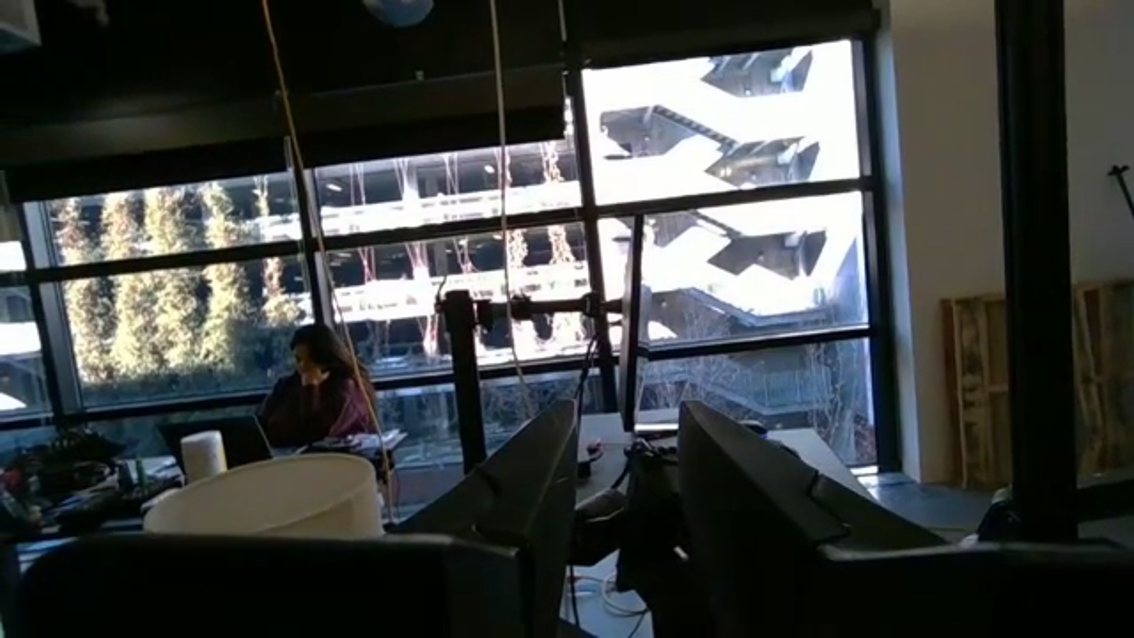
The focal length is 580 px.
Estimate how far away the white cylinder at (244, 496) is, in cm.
43.3
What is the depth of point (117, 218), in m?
3.184
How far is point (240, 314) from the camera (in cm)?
324.5
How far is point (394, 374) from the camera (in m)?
3.343
